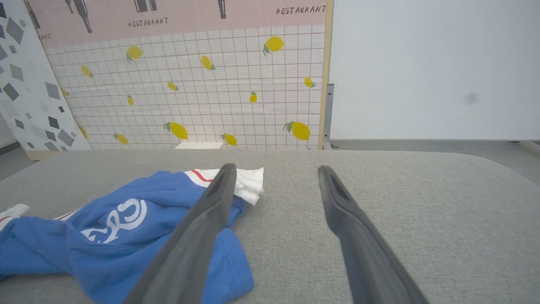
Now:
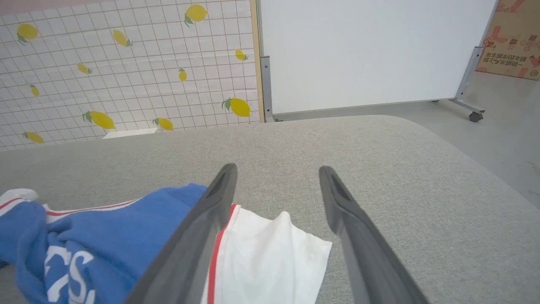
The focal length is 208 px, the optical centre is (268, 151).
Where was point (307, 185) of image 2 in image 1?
[398, 221]
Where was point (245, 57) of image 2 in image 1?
[313, 85]
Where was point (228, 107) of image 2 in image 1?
[289, 129]
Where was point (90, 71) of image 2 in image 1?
[177, 88]
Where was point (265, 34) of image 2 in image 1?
[333, 63]
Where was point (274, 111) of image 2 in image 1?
[331, 137]
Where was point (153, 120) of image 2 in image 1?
[221, 135]
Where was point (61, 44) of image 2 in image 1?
[158, 65]
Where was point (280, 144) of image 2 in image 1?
[360, 174]
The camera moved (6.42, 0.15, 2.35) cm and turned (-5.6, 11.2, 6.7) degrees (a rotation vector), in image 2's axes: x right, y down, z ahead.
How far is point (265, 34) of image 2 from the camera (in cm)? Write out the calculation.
Match in image 1: (333, 63)
Lens distortion: small
Corrected for the turn = (333, 63) rotated by (5.6, -11.2, -6.7) degrees = (281, 37)
Shift in x = 281 − 265 = 16 px
Pixels from centre = 281 − 268 = 13 px
Depth = (focal length × move right − pixels from centre × move ahead) ÷ shift = (208 × 6.42 − 13 × 2.35) ÷ 16 = (1335.36 − 30.55) ÷ 16 = 1304.81 ÷ 16 = 81.6 cm
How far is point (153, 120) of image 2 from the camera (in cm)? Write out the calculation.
Match in image 1: (221, 135)
Lens distortion: small
Corrected for the turn = (221, 135) rotated by (5.6, -11.2, -6.7) degrees = (172, 121)
Shift in x = 172 − 153 = 19 px
Pixels from centre = 172 − 268 = -96 px
Depth = (focal length × move right − pixels from centre × move ahead) ÷ shift = (208 × 6.42 − (-96) × 2.35) ÷ 19 = (1335.36 − (-225.6)) ÷ 19 = 1560.96 ÷ 19 = 82.2 cm
